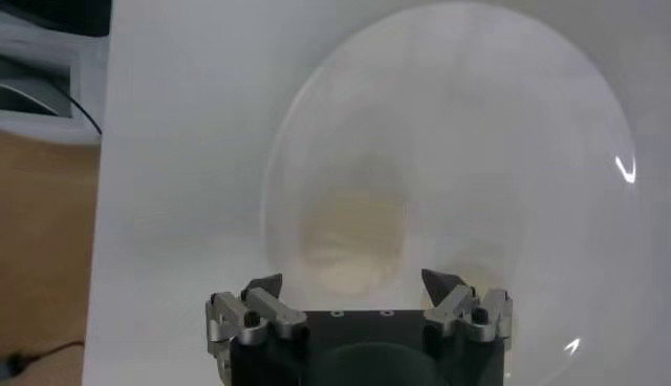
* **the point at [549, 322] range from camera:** 30.5 cm
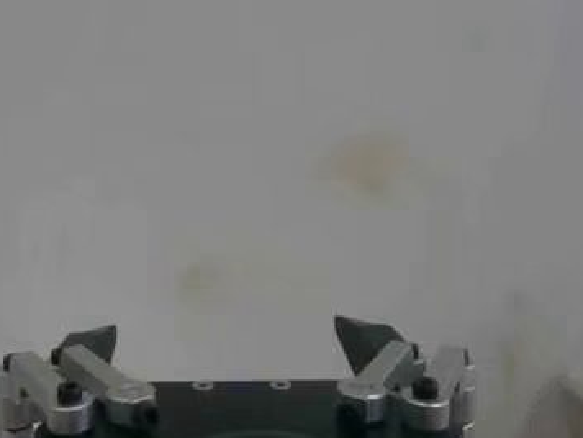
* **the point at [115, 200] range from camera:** 59.7 cm
